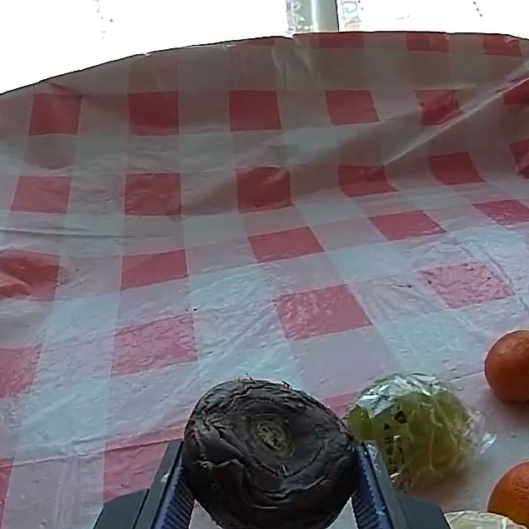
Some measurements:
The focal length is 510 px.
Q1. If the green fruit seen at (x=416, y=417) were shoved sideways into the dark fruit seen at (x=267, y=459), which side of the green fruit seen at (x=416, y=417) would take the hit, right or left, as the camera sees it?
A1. Left.

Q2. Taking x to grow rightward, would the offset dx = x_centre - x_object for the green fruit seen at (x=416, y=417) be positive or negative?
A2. Negative.

